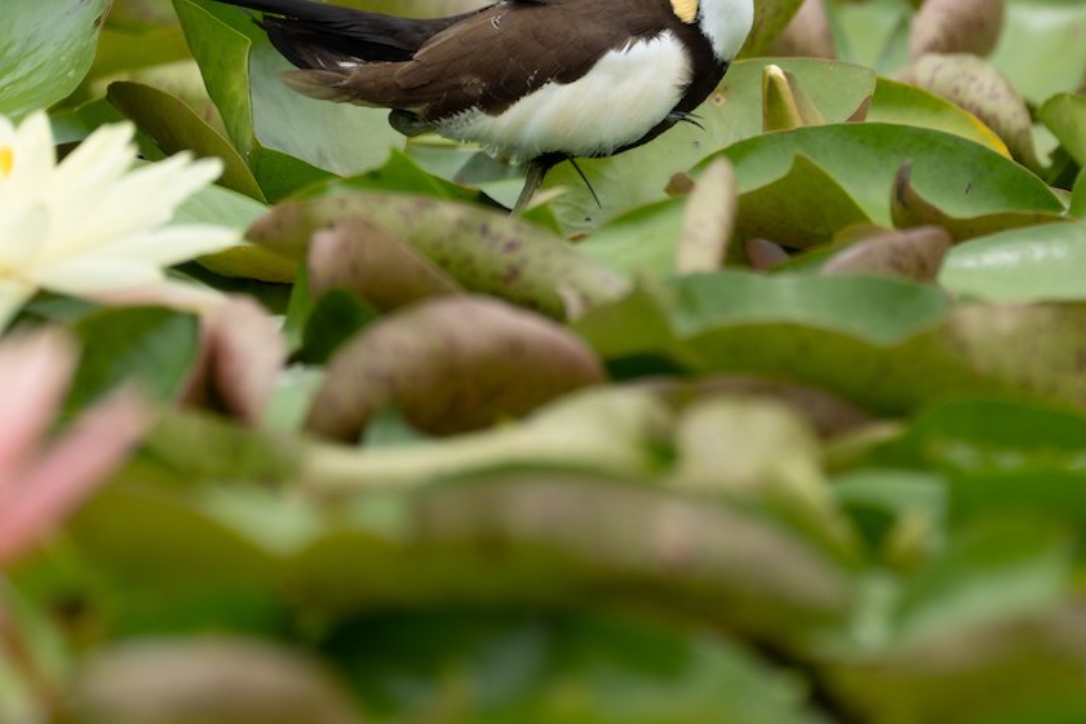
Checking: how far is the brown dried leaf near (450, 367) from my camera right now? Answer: Approximately 99.2 centimeters
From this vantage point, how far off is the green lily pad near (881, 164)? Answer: Approximately 118.3 centimeters
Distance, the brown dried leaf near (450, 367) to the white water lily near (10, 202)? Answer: Approximately 15.7 centimeters
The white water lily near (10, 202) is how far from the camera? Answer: Approximately 102.9 centimeters
